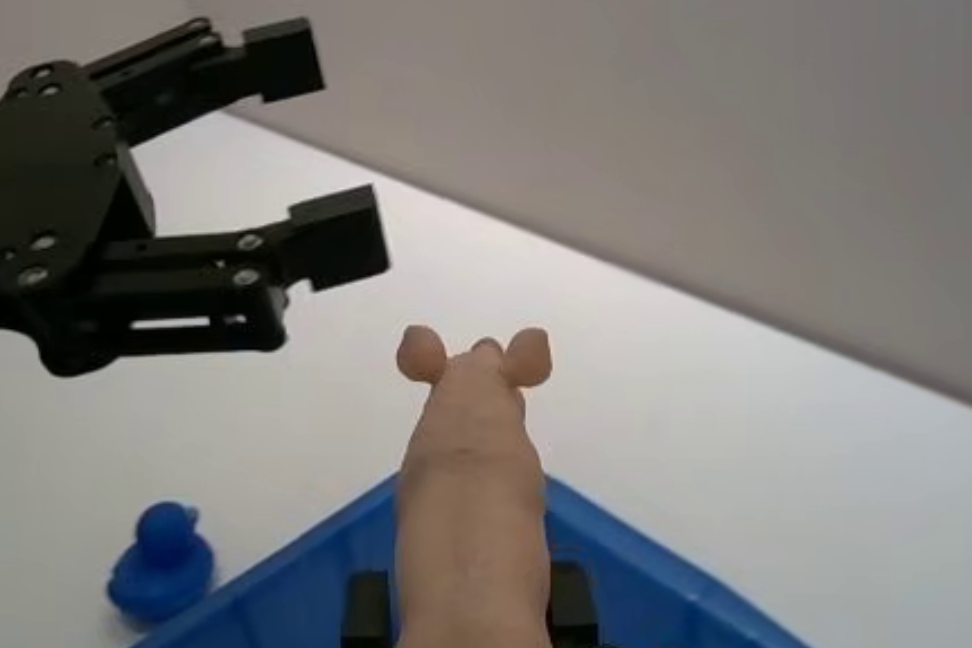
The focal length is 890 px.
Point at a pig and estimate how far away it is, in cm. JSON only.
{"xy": [472, 493], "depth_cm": 15.9}
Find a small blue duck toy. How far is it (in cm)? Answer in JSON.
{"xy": [163, 561], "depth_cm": 39.8}
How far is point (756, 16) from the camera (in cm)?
46.4
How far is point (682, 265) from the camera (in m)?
0.580
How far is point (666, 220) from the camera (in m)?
0.574
